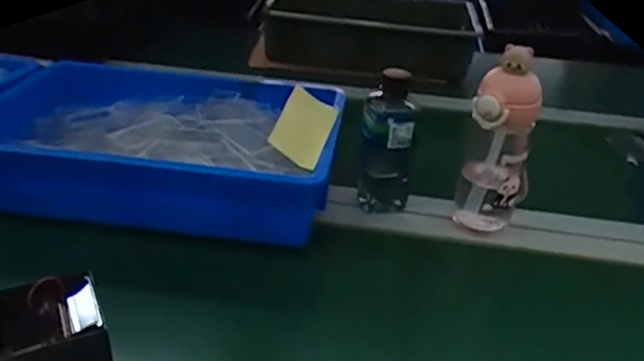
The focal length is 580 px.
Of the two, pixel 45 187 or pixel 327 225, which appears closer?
pixel 327 225

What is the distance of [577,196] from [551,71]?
0.416m

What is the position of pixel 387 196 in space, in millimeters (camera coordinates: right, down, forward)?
(81, 20, 721)

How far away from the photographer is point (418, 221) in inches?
28.09

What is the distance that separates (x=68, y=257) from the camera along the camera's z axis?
859 mm

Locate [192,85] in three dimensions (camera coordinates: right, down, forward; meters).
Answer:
(-0.211, -0.155, 0.944)

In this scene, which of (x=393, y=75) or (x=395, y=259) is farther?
(x=395, y=259)

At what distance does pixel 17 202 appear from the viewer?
96.4cm

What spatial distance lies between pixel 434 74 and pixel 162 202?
2.041 feet

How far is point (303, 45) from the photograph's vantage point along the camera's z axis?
1.259 meters

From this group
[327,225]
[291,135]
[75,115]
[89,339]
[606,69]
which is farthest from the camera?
[606,69]

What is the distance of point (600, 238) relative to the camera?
2.327 feet

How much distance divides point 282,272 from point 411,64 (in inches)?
22.09

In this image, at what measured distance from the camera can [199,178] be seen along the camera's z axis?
0.665 meters

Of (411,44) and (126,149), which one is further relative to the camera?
(411,44)

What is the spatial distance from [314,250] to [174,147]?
0.829 ft

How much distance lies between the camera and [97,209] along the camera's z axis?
0.961 meters

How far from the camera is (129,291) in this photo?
25.21 inches

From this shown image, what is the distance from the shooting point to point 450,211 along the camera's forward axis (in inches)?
29.22

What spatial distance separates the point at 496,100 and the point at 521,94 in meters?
0.030

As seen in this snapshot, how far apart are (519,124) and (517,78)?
50mm

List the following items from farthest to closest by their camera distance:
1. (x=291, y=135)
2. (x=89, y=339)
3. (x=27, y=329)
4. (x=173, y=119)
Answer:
(x=173, y=119), (x=291, y=135), (x=27, y=329), (x=89, y=339)

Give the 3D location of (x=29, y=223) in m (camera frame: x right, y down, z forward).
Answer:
(-0.393, 0.057, 0.780)
